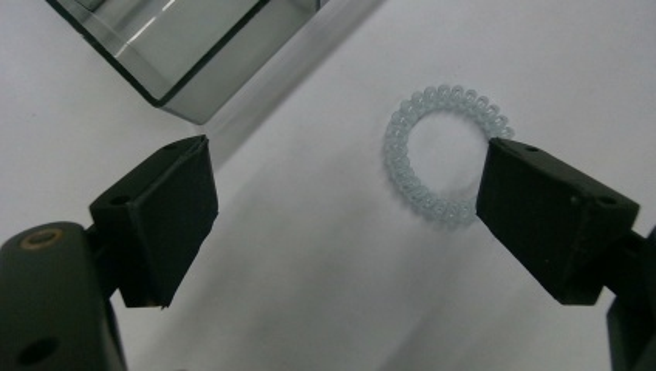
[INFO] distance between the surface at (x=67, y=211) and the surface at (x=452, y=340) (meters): 0.164
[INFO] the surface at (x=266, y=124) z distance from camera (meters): 0.135
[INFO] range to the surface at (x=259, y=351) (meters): 0.134
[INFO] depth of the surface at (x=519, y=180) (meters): 0.086
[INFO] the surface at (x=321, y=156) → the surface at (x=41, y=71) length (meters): 0.118
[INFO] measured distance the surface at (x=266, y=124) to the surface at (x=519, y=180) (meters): 0.092
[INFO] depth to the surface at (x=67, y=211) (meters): 0.133
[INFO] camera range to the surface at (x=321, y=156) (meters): 0.135
